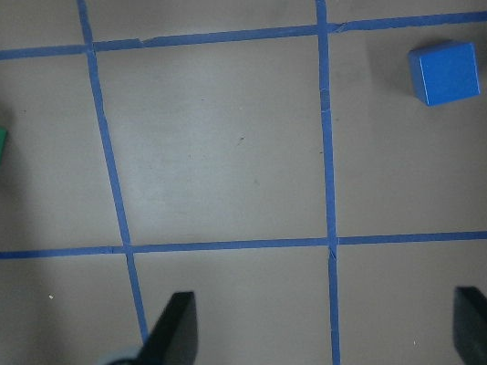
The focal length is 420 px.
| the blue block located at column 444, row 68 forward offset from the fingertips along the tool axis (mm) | 238 |
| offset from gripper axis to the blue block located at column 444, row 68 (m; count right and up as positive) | (0.125, 0.105) |
